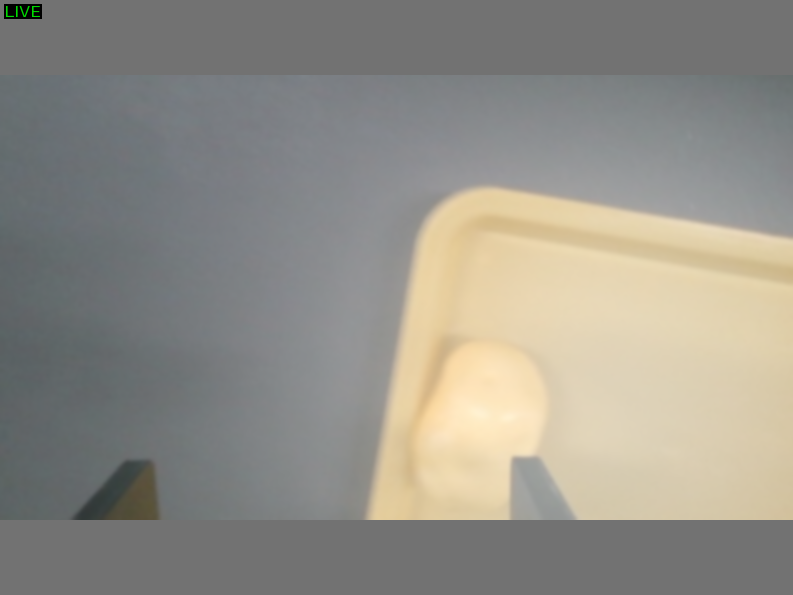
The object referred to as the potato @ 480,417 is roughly 94 mm long.
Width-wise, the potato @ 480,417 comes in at 64 mm.
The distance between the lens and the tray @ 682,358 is 342 mm.
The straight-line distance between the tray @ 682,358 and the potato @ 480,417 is 128 mm.
